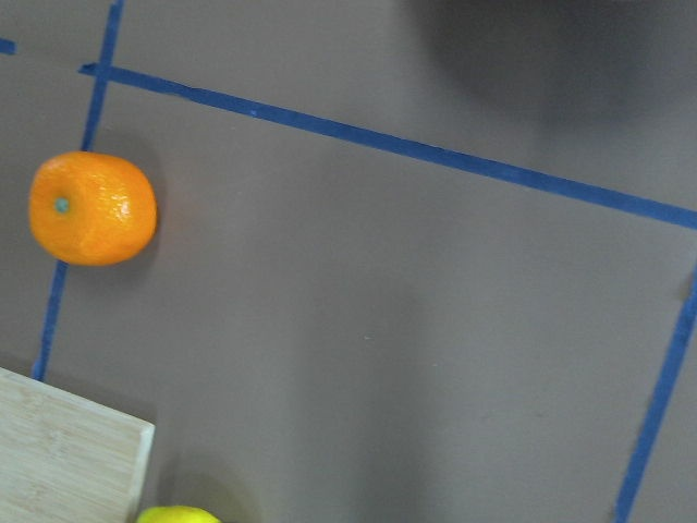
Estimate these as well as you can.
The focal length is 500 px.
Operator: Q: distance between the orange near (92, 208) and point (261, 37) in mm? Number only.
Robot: 152
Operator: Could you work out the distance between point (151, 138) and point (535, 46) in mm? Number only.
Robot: 255
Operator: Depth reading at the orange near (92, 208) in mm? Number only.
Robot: 297
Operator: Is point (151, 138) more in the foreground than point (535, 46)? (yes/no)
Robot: no
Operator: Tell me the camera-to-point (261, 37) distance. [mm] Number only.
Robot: 328
